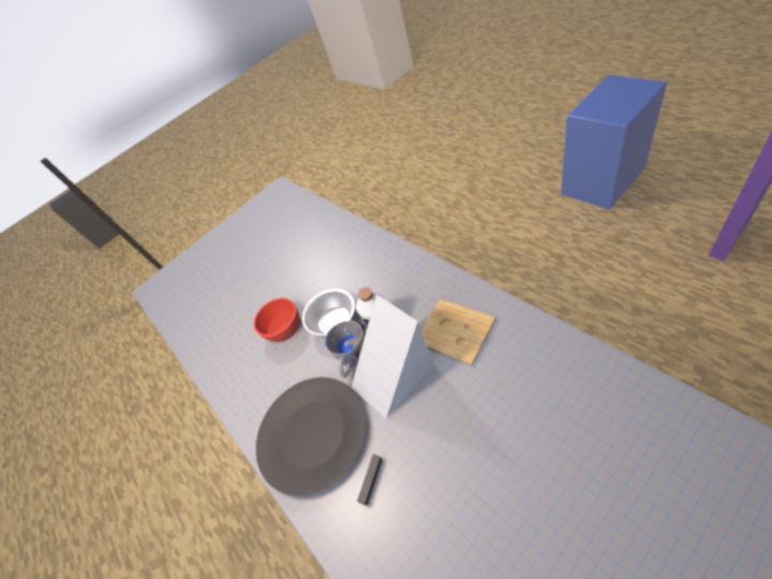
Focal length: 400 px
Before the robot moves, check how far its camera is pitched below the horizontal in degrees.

49

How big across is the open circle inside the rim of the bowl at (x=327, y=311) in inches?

4.8

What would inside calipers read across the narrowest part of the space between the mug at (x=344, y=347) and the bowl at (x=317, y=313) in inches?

0.4

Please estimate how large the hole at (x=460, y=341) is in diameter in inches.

0.8

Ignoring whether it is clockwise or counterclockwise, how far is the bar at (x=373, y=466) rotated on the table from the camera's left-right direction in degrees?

70

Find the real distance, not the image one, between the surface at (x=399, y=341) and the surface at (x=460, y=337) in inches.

6.5

